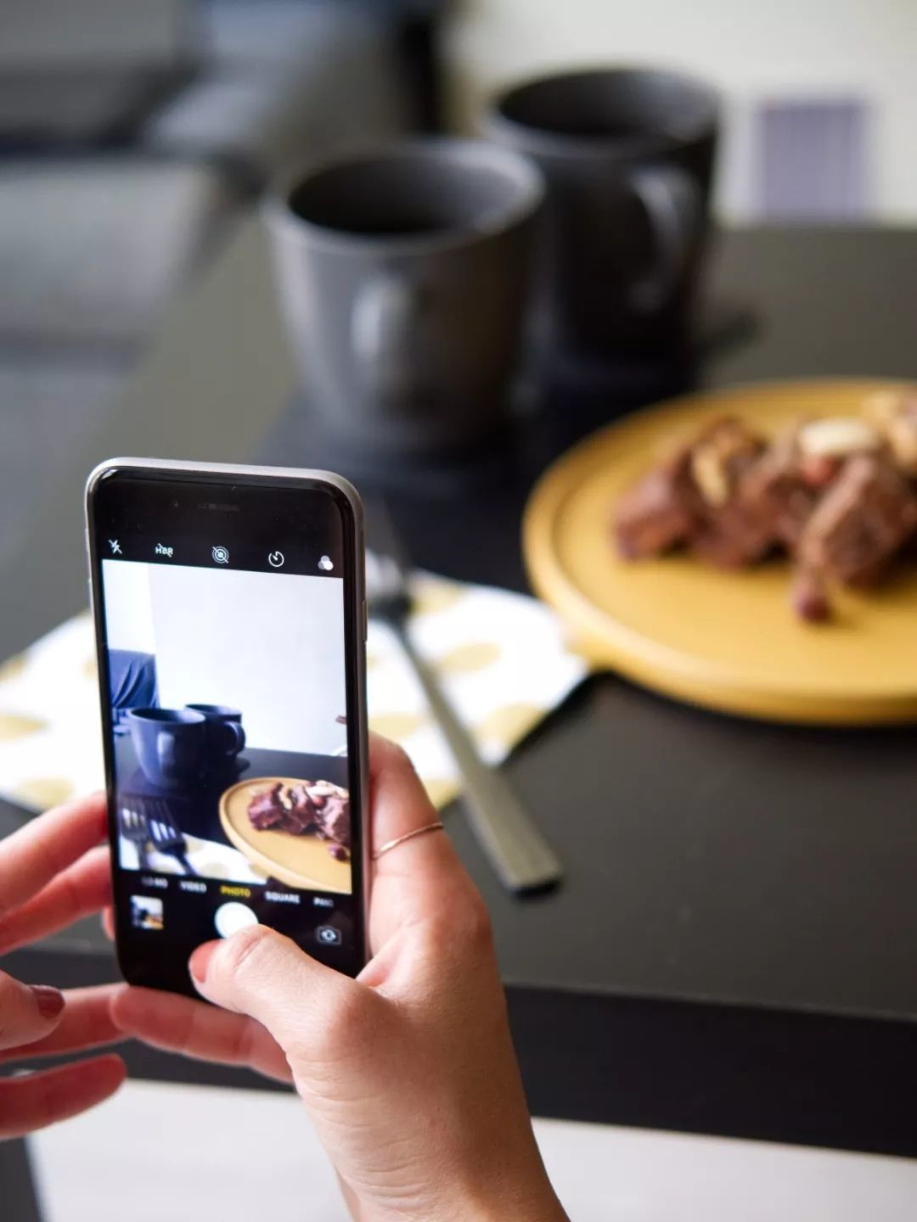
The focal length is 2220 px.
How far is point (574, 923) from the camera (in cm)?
59.7
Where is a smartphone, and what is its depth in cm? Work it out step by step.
Location: (229, 708)
Opposite edges: (192, 994), (218, 466)
Size in pixels = sqrt((218 - 192)^2 + (994 - 466)^2) = 529 px
Actual size: about 13.2 cm
Distance = focal length * actual size / size in pixels = 2220 * 13.2 / 529 = 55.4 cm
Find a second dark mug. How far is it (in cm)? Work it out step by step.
Location: (407, 291)
Opposite edges: (390, 452), (422, 142)
Size in pixels = sqrt((422 - 390)^2 + (452 - 142)^2) = 312 px
Actual size: about 11.1 cm
Distance = focal length * actual size / size in pixels = 2220 * 11.1 / 312 = 79.0 cm
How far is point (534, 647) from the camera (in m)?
0.70
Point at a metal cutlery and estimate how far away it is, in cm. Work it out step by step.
Location: (480, 779)
Opposite edges: (373, 511), (535, 888)
Size in pixels = sqrt((535 - 373)^2 + (888 - 511)^2) = 410 px
Actual size: about 11.7 cm
Distance = focal length * actual size / size in pixels = 2220 * 11.7 / 410 = 63.4 cm
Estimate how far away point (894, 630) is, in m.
0.69
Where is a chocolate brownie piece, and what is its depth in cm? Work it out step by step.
Location: (657, 510)
Opposite edges: (628, 558), (689, 450)
Size in pixels = sqrt((689 - 628)^2 + (558 - 450)^2) = 124 px
Actual size: about 4.1 cm
Distance = focal length * actual size / size in pixels = 2220 * 4.1 / 124 = 73.4 cm
